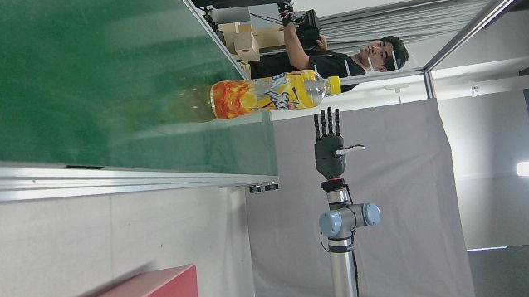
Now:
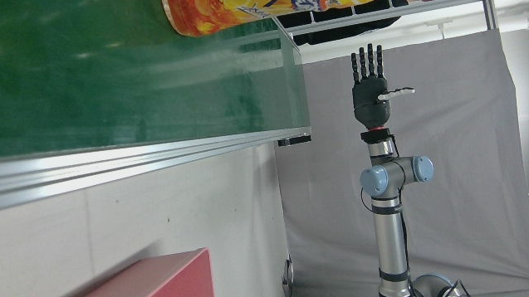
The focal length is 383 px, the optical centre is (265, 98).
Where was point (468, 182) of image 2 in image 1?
[414, 230]
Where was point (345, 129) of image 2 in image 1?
[308, 180]
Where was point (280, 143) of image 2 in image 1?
[251, 190]
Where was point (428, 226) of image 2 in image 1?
[381, 269]
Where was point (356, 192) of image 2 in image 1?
[317, 238]
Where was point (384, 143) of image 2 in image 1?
[340, 192]
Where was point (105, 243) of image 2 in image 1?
[120, 255]
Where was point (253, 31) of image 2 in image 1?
hidden
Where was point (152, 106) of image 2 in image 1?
[186, 149]
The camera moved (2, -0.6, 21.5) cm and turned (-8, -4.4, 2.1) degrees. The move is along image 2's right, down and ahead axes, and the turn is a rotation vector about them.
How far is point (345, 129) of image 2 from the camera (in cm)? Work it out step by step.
Same point in image 1: (308, 180)
Lens distortion: small
Without the rotation = (308, 180) rotated by (8, 4.4, -2.1) degrees = (339, 124)
Disparity in x = 339 - 345 = -6 px, too small to triangulate
Depth by eye: about 154.5 cm
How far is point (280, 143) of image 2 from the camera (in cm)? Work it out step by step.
Same point in image 1: (251, 190)
Lens distortion: small
Without the rotation = (251, 190) rotated by (8, 4.4, -2.1) degrees = (283, 135)
Disparity in y = 135 - 143 = -8 px, too small to triangulate
Depth by eye: about 128.5 cm
